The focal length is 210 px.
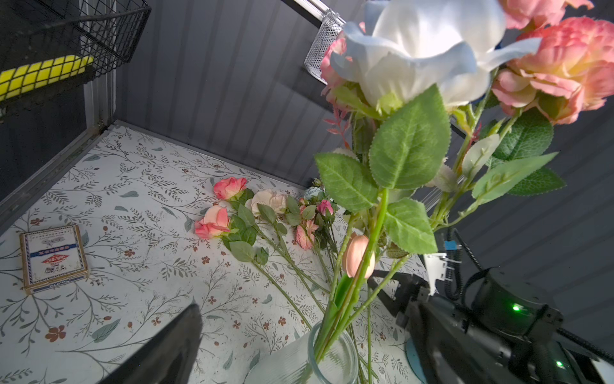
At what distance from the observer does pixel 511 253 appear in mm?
700

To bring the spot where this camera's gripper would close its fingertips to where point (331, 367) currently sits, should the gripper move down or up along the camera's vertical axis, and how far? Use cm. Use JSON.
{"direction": "down", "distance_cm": 14.5}

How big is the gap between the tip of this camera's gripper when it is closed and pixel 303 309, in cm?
43.7

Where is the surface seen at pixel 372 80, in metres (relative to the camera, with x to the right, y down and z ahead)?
(0.034, -0.055, 0.113)

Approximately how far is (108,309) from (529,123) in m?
0.558

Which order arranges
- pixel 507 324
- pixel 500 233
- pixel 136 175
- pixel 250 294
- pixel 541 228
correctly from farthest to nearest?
pixel 500 233
pixel 541 228
pixel 136 175
pixel 250 294
pixel 507 324

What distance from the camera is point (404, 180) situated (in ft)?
0.452

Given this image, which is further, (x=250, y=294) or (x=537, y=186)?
(x=250, y=294)

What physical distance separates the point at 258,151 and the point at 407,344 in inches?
26.56

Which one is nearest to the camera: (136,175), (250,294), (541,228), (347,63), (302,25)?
(347,63)

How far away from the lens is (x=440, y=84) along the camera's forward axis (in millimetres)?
105

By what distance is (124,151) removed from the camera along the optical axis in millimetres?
523

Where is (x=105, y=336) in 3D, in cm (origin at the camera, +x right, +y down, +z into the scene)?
(-28.6, 19.0, 30.5)

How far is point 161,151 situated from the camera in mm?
582

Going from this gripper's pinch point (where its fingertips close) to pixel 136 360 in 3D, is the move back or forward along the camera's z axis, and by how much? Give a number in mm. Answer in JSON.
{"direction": "back", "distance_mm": 31}

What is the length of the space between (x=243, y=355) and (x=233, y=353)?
1.8 cm

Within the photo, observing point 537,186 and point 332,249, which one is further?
point 332,249

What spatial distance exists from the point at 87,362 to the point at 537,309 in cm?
56.6

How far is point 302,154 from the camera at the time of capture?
2.508ft

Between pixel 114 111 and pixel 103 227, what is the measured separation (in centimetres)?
36.9

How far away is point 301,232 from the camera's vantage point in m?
0.595

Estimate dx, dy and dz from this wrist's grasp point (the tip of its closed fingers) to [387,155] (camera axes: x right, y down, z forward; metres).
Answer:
(0.050, -0.072, 0.038)

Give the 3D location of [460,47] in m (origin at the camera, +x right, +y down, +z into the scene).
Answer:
(0.066, -0.059, 0.092)

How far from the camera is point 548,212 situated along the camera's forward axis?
25.52 inches

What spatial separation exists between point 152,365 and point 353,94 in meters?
0.148

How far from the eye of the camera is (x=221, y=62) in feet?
1.820

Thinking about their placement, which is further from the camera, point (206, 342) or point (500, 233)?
point (500, 233)
